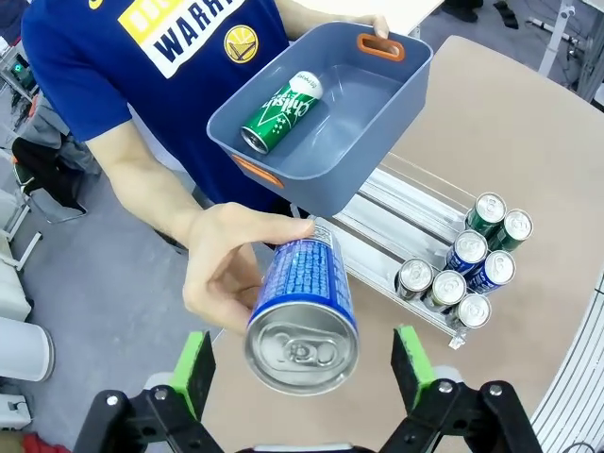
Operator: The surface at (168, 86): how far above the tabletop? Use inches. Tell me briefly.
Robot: Its height is 12.8 in.
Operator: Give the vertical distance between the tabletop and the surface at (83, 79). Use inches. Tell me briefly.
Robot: It's 16.7 in up.
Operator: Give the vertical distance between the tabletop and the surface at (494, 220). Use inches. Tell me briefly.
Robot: Its height is 5.6 in.
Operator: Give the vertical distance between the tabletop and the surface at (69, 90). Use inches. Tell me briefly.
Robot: Its height is 16.8 in.
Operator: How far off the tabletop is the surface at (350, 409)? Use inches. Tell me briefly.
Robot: Its height is 0.0 in.
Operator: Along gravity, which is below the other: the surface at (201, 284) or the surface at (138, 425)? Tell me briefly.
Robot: It's the surface at (201, 284).
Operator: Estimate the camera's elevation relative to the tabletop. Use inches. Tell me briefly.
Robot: The camera is at 24.7 in.
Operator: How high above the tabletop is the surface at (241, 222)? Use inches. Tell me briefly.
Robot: It's 15.7 in up.
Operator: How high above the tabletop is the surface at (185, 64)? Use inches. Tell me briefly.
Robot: It's 13.2 in up.
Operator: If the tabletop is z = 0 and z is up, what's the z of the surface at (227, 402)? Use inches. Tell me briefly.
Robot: It's 0.0 in up.
